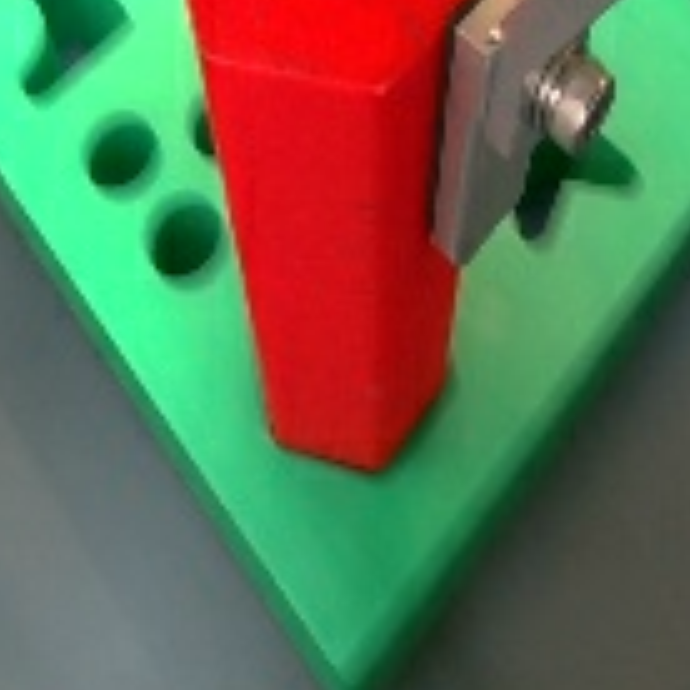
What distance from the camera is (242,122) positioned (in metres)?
0.118

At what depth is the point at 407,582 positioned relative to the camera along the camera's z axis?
0.180 metres

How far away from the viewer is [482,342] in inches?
7.86

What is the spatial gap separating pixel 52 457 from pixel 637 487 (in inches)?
7.03

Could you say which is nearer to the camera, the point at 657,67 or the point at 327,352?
the point at 327,352

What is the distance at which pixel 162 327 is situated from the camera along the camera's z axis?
0.202m

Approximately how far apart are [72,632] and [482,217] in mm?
157

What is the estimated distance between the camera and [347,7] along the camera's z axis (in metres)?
0.112

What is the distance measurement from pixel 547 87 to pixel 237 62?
4.4 cm

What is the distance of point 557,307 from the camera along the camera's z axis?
0.666 feet

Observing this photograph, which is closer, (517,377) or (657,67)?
(517,377)

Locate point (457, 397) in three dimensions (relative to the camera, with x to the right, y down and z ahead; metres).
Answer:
(0.028, 0.009, 0.195)

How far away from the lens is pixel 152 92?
0.229 metres

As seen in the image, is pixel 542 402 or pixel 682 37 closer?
pixel 542 402

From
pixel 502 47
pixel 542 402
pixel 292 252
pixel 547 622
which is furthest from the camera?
pixel 547 622

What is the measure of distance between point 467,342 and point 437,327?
0.125ft

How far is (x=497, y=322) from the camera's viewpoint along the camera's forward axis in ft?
0.662

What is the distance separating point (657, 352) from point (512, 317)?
0.076m

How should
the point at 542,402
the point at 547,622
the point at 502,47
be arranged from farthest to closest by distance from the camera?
the point at 547,622
the point at 542,402
the point at 502,47

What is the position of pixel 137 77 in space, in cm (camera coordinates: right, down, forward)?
(-6.3, -6.1, 23.2)

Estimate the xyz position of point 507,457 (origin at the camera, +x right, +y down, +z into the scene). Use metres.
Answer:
(0.039, 0.020, 0.190)

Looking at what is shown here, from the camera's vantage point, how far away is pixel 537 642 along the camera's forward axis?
222 millimetres

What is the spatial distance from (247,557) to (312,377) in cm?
5.2
